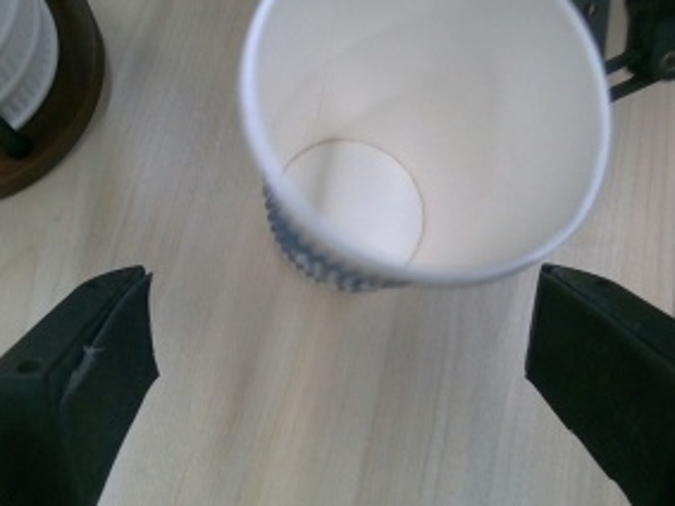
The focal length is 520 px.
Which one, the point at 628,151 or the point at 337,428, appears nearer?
the point at 337,428

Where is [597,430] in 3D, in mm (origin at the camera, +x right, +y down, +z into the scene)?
(39, 27, 82)

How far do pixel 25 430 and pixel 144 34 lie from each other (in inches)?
7.04

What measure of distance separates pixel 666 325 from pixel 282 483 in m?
0.130

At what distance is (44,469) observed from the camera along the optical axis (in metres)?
0.061

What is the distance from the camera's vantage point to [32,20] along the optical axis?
6.08 inches

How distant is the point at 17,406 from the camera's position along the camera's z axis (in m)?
0.058

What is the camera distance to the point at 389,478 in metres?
0.176

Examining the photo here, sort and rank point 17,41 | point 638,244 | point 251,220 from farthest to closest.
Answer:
point 638,244, point 251,220, point 17,41

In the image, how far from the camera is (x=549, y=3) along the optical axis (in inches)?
4.77

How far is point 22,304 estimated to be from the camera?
0.165m

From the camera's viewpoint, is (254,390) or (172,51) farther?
(172,51)

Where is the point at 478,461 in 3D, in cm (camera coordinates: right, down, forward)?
(4.8, 7.2, 18.2)

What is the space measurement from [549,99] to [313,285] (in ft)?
0.311

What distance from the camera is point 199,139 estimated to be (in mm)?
191

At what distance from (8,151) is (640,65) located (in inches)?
7.53

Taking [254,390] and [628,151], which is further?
[628,151]

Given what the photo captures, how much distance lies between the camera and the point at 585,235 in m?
0.211

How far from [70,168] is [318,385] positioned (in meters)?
0.118

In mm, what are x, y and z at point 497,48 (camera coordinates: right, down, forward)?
(40, -52, 136)

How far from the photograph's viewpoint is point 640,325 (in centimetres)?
7.7

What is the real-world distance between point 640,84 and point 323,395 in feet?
0.437

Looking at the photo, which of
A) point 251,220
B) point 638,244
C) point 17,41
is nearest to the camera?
point 17,41
